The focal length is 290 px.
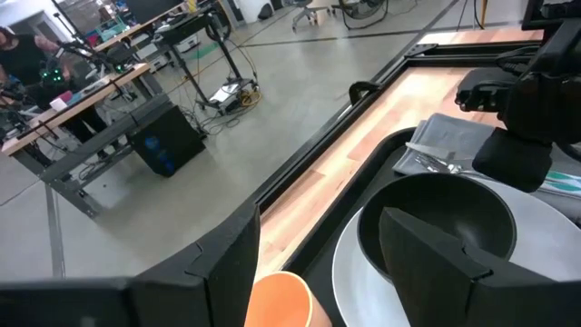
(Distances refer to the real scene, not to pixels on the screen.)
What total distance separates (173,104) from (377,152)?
96.05 inches

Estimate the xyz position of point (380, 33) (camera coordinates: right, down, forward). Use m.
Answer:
(1.022, -1.549, 3.401)

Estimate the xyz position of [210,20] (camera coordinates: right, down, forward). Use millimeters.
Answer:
(-755, -1328, 2659)

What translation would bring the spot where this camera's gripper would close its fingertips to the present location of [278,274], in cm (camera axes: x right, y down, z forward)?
(-2.6, 10.1, 21.5)

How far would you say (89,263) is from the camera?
7.201ft

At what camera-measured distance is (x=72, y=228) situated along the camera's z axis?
2.707 m

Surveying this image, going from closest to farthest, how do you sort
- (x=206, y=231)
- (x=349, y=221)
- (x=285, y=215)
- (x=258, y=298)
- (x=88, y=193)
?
1. (x=258, y=298)
2. (x=349, y=221)
3. (x=285, y=215)
4. (x=206, y=231)
5. (x=88, y=193)

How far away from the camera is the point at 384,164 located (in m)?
0.509

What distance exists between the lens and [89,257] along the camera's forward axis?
7.403ft

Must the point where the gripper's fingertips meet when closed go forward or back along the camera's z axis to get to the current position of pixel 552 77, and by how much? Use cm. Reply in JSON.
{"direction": "forward", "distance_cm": 10.8}

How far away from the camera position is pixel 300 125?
2.572 m

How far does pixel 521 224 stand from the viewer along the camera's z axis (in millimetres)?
339

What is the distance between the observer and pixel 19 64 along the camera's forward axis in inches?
99.66

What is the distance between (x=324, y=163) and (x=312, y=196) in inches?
3.47

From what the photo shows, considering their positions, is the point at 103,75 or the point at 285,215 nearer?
the point at 285,215

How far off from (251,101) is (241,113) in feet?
0.804

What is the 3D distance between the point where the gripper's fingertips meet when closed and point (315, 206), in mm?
395

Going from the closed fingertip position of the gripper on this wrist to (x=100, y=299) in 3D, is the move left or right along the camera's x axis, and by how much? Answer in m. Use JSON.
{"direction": "left", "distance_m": 0.033}

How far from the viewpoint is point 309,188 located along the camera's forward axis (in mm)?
542

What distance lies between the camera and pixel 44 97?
8.203 feet

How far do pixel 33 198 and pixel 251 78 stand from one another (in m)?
3.112

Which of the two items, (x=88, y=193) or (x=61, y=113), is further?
(x=88, y=193)

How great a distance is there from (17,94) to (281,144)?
2306 mm

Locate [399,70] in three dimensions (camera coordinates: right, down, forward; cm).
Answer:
(26.3, -23.6, 71.9)

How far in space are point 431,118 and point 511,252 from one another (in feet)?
0.936

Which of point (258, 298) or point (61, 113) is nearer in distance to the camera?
point (258, 298)

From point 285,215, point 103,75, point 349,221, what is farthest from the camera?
point 103,75
